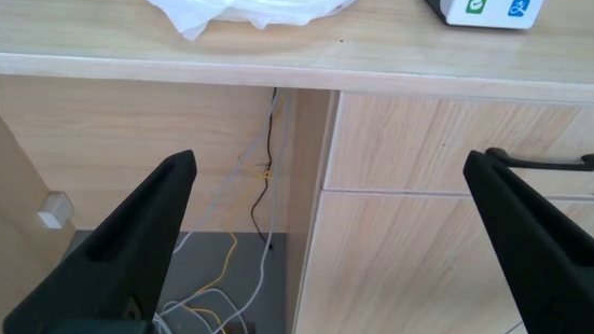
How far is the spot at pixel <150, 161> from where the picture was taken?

The spot at pixel <150, 161> sits about 40.0 in away.

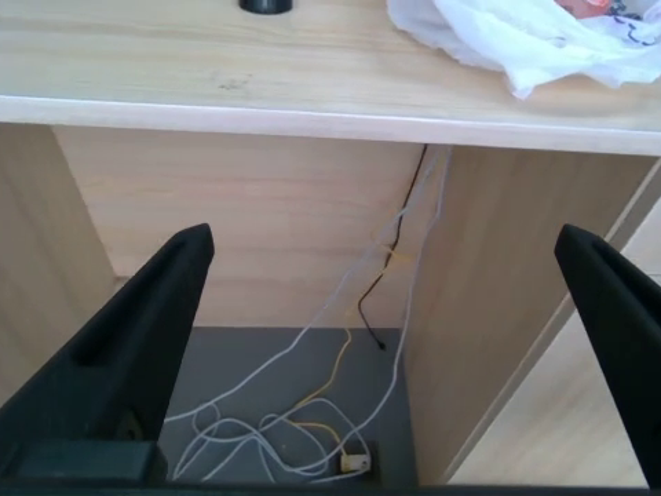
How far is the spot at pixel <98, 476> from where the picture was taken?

The spot at pixel <98, 476> sits about 2.5 in away.

